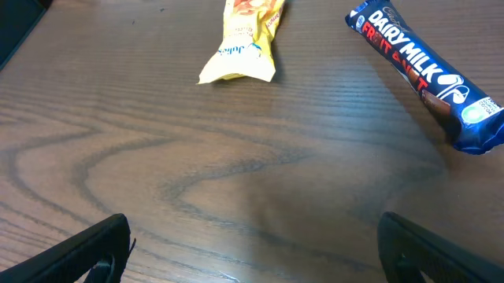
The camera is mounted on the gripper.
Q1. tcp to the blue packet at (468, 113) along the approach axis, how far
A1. 6.8 centimeters more.

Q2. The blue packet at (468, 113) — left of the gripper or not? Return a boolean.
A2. false

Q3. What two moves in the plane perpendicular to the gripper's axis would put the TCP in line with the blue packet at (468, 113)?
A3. It's 12.6 centimeters to the right and 2.5 centimeters up.

